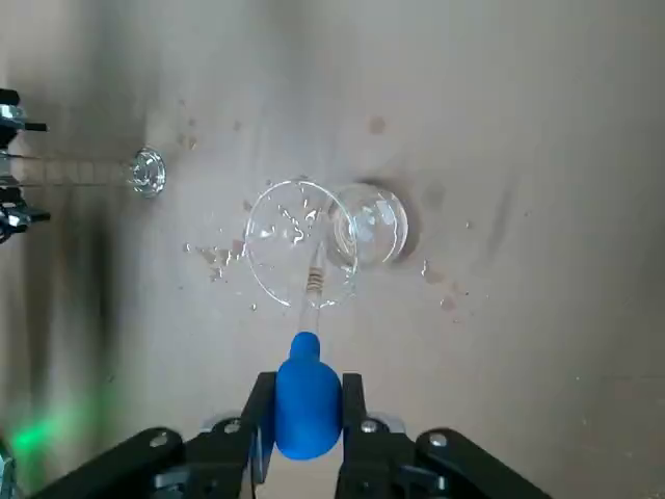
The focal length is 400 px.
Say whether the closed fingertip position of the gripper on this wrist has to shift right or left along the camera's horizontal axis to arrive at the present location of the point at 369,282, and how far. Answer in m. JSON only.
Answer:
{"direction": "right", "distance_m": 0.043}

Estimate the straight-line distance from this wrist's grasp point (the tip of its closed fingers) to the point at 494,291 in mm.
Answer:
238

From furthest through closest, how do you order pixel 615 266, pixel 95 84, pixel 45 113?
pixel 45 113 > pixel 95 84 > pixel 615 266

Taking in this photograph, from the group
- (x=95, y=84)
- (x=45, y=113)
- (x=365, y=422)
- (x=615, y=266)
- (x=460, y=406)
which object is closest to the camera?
(x=365, y=422)

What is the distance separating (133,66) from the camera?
0.49 metres

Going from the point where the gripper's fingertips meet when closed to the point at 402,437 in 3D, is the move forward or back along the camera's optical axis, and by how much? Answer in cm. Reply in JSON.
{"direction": "back", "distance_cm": 4.7}

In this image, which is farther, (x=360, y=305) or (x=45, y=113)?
(x=45, y=113)

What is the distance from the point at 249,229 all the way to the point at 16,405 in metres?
0.69

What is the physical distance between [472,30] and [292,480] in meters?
0.51

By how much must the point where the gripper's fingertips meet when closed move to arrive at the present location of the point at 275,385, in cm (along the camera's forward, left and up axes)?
(-1.6, 1.2, 0.8)

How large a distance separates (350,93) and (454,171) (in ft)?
0.40

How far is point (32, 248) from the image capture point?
2.153ft

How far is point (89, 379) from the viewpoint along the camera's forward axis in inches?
25.28

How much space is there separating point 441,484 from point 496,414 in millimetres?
304

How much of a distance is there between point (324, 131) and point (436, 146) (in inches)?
4.33

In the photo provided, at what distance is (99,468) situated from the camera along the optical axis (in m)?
0.09

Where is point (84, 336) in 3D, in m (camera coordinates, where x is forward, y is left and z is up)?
(0.628, 0.392, -0.134)

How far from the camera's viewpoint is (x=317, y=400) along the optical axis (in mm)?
133

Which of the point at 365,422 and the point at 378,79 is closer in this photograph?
the point at 365,422

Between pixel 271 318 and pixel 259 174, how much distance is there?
0.528 ft

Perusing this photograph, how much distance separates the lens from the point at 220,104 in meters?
0.44

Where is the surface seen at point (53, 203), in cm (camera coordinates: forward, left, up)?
(60.9, 42.8, 7.3)

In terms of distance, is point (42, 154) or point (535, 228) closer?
point (535, 228)

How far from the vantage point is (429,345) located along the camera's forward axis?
1.236ft

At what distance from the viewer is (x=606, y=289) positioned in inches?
12.04

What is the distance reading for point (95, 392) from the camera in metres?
0.64

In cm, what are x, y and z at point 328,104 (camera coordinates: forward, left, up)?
(38.3, 0.5, 14.0)
